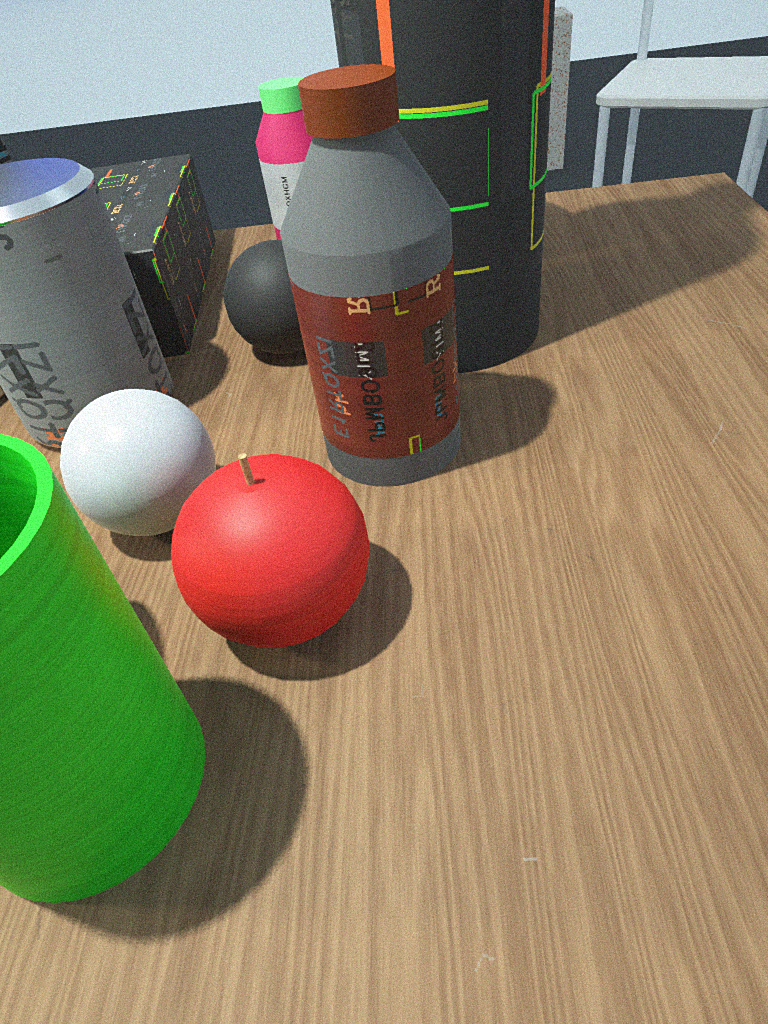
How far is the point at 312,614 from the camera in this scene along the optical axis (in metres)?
0.200

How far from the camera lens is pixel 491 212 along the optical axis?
286 mm

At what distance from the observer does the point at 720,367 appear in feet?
1.037

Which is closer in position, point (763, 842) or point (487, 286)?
point (763, 842)

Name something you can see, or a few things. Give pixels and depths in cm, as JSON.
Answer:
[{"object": "bottle", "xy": [373, 284], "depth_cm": 22.1}]

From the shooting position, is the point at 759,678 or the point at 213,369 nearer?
the point at 759,678

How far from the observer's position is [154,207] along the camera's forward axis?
38.7 centimetres

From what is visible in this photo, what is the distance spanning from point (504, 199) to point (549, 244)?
0.164m

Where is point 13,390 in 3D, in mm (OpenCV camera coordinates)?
(-166, -54, 303)

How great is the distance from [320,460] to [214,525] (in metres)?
0.110

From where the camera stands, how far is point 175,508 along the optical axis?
25.1cm

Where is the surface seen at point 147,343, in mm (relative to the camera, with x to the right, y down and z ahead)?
(-111, -79, 320)

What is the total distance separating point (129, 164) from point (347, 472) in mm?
319

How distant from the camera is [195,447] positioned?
25.1 cm

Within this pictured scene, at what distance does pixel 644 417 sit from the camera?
0.295 m

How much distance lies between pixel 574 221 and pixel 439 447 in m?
0.267

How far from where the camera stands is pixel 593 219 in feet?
1.491

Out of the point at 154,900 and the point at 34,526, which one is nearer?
the point at 34,526
